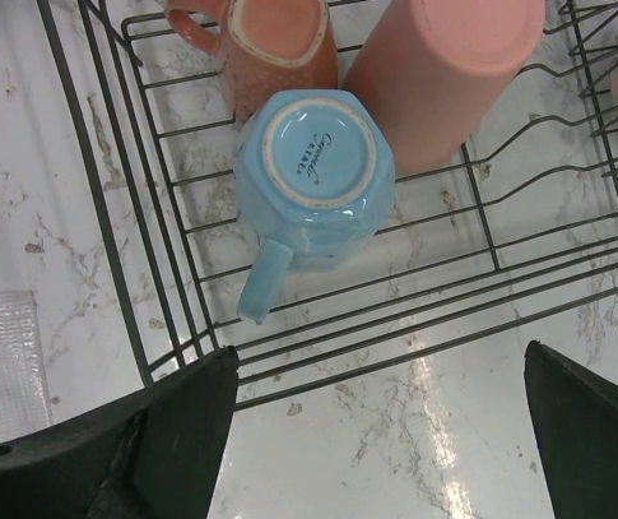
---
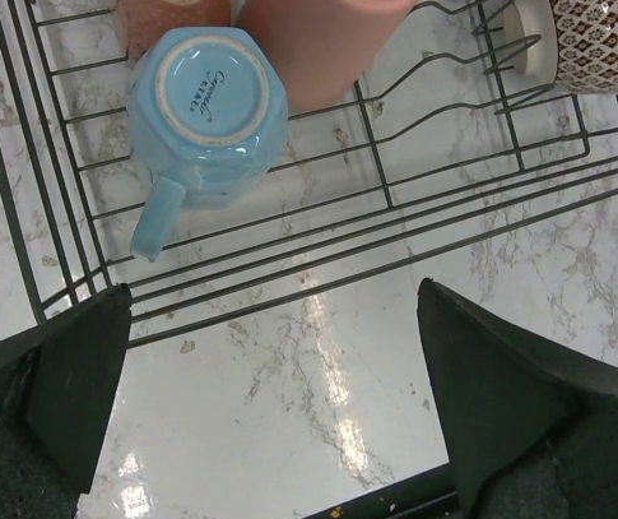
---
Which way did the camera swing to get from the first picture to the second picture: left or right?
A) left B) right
B
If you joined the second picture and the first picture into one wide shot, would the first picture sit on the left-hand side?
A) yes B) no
A
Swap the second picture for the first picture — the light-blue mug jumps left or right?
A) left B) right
B
